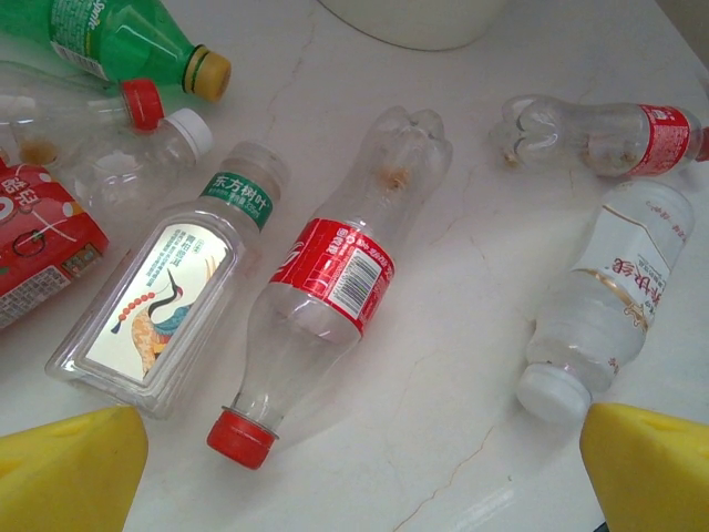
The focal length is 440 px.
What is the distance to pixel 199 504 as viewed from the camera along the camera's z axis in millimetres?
223

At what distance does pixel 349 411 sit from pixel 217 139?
203 millimetres

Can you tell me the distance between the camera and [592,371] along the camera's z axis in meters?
0.255

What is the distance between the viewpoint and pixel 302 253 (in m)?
0.233

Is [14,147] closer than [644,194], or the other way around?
[14,147]

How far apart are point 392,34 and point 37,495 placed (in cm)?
39.7

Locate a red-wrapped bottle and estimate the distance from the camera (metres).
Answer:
(33, 233), 0.195 metres

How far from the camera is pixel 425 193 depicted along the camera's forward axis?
30.9 centimetres

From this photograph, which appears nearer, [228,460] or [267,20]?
[228,460]

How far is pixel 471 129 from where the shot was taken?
1.237 ft

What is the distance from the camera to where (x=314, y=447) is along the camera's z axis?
0.249m

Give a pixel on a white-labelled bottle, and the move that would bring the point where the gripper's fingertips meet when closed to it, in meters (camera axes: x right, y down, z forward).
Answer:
[604,299], offset (0.153, -0.014, 0.174)

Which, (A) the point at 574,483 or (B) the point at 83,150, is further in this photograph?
(A) the point at 574,483

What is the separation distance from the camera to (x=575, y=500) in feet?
0.923

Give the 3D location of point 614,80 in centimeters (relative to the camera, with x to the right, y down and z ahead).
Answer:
(28.0, -20.0, 46.6)

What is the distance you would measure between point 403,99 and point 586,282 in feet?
0.676

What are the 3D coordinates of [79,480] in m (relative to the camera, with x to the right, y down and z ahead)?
(-0.048, 0.037, 0.074)

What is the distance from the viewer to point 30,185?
19.9 centimetres

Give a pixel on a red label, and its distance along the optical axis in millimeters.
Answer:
[332,276], 224 millimeters

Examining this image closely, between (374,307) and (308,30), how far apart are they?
259mm

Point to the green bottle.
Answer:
[122, 40]
